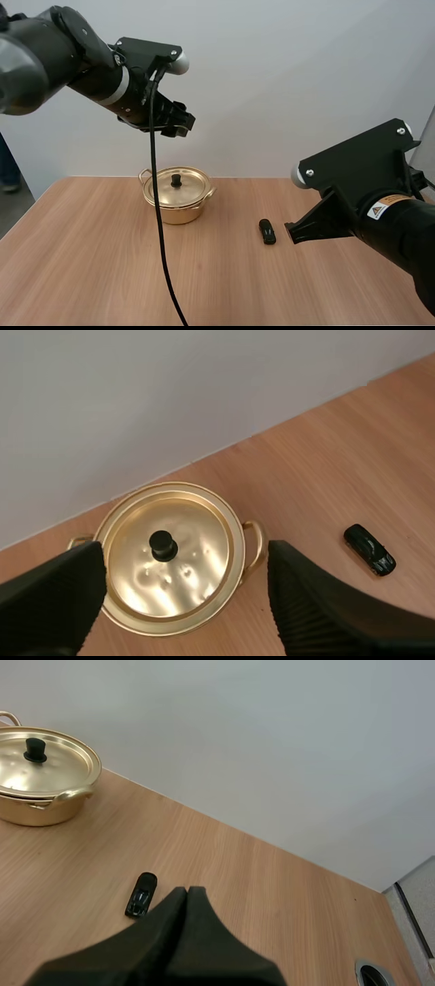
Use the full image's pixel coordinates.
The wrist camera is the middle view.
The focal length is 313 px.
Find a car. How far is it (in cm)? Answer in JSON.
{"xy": [371, 550], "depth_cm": 37.5}
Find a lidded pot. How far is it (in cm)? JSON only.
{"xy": [198, 612], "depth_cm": 30.2}
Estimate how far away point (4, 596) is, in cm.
7.4
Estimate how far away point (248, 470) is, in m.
0.476
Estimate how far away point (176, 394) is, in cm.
37.6
